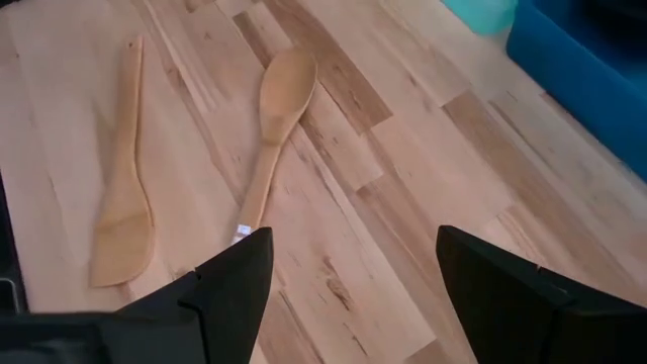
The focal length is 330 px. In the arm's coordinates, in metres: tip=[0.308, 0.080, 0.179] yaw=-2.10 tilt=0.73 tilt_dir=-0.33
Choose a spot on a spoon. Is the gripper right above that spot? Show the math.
Spoon: pixel (273, 131)
Going straight down, the gripper lands at: (378, 278)
Offset right in the image ≈ -0.101 m
Offset up in the image ≈ 0.146 m
Image right, in the arm's axes = (cos(yaw), sin(yaw)) = (cos(-2.10), sin(-2.10)) = (-0.505, -0.863)
Image up, in the arm's axes = (-sin(yaw), cos(yaw)) = (0.863, -0.505)
Move = offset right · image right + offset up · image up = -0.101 · (-0.505, -0.863) + 0.146 · (0.863, -0.505) = (0.177, 0.013) m
Goal = tip + move = (0.308, 0.080) + (0.177, 0.013) = (0.485, 0.093) m
Distance to move = √(0.177² + 0.013²) = 0.177 m
Lined up (within 0.02 m)? 0.177 ≥ 0.02, so no
